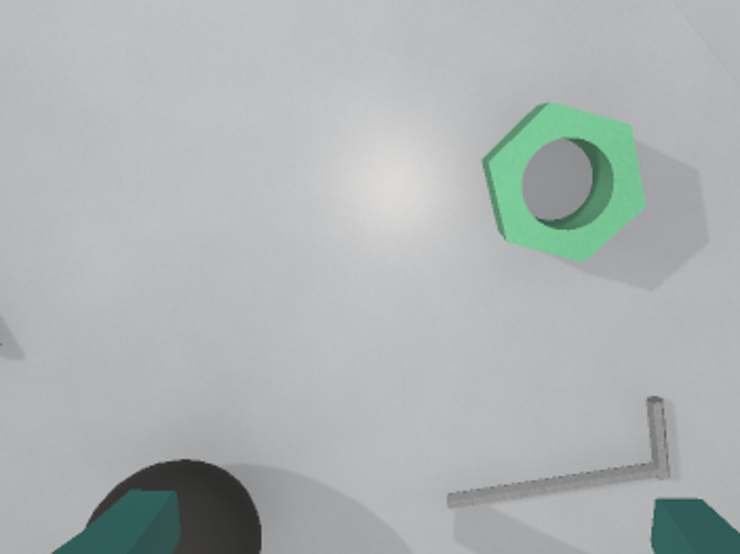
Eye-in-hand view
Operator: Work out whether the point at (597, 536) or the nut at (601, 201) is the more distant one.
Robot: point at (597, 536)
Operator: Find the depth of the hex key at (585, 479). [inches] Roughly is fine. Number only.
Robot: 5
Operator: Give the depth of the point at (530, 129) relative to the camera. [inches] Roughly is fine. Number only.
Robot: 4
Operator: Need depth of the point at (376, 253) from the camera. [inches] Roughly is fine. Number only.
Robot: 5
Operator: Is the point at (650, 30) nearer the camera than the point at (620, 483) is?
Robot: yes
Operator: From the camera, how far is the point at (24, 236) (inches)? Roughly is fine. Number only.
Robot: 5
